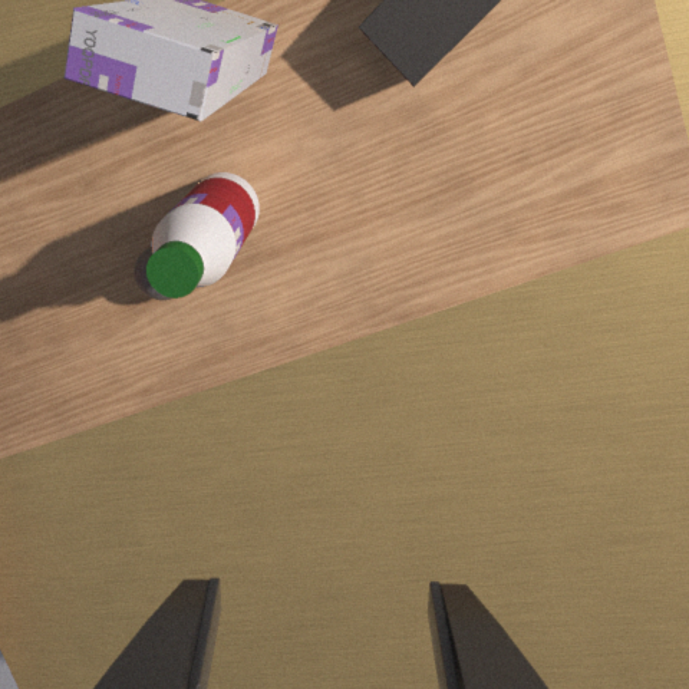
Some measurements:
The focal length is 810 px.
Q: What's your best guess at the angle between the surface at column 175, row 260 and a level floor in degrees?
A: 0
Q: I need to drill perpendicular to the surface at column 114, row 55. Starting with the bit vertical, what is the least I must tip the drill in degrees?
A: 0
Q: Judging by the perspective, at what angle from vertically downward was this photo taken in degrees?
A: 26
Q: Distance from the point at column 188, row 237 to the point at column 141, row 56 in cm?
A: 12.2
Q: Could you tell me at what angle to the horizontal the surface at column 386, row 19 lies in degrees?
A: 0
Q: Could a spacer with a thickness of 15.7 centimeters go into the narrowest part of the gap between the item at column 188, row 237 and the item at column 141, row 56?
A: No.
